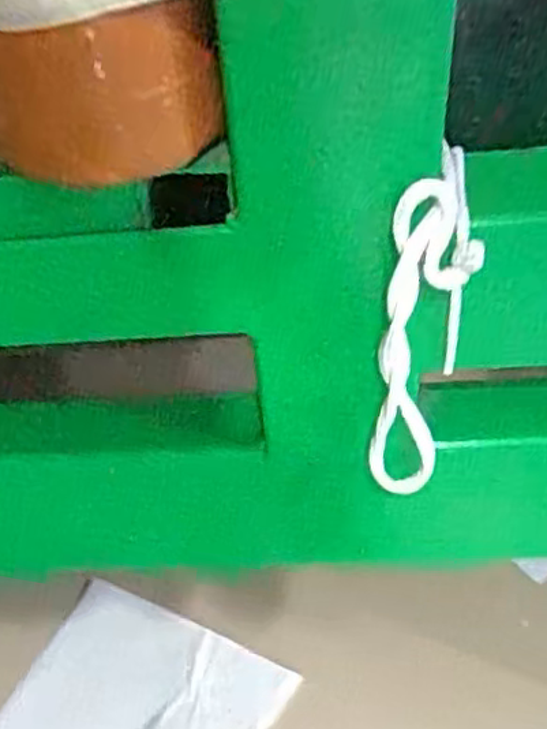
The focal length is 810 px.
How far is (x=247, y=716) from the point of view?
0.582m

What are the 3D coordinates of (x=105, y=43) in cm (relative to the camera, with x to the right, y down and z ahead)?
(-4.2, -7.5, 22.7)

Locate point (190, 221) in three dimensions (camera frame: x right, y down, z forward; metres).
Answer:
(-0.026, -0.040, 0.264)

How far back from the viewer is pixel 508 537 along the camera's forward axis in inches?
14.13

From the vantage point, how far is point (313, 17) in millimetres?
224

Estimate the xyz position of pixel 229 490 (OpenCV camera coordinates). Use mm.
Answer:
(-19, 55, 347)

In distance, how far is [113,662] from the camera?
0.628m

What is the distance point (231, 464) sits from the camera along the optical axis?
1.105 feet

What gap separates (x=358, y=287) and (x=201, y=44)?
0.080m

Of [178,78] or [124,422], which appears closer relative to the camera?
[178,78]

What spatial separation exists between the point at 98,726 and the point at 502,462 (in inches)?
16.73

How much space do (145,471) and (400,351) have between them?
126mm

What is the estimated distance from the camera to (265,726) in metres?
0.577

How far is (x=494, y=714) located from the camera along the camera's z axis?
60.8 cm

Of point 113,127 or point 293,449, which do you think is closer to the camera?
point 113,127

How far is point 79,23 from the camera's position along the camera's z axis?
221 millimetres

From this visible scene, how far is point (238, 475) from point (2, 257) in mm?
129

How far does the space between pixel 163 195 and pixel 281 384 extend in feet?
0.259

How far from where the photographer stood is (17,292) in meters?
0.277

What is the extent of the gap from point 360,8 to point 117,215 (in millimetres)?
85
